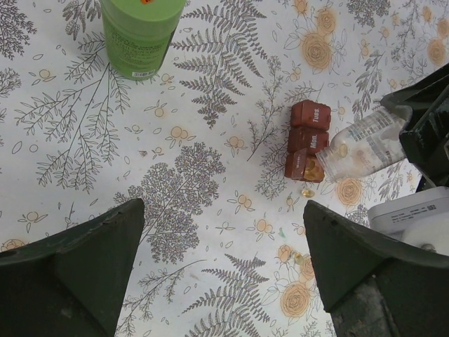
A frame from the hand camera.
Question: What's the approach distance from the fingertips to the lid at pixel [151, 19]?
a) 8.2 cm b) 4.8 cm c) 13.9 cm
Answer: a) 8.2 cm

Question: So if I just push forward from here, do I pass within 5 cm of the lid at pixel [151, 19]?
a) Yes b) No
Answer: b) No

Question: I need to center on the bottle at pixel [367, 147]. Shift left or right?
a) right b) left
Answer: a) right

